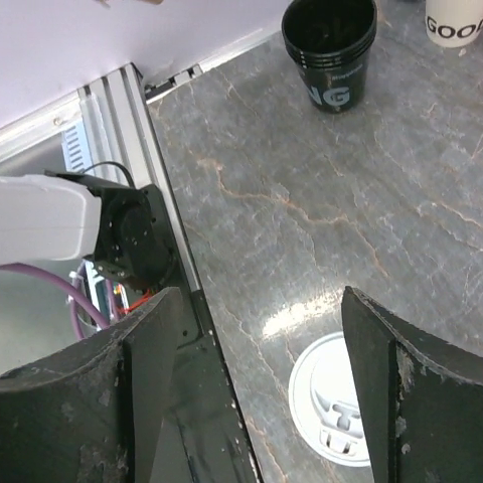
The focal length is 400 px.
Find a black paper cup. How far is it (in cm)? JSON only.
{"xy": [330, 34], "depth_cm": 41.2}
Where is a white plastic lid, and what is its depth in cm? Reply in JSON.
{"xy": [323, 401], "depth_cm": 27.2}
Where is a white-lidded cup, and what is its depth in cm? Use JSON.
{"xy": [455, 22], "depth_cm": 41.8}
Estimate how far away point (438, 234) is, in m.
0.389
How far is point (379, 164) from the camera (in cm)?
42.8
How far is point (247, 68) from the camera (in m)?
0.516
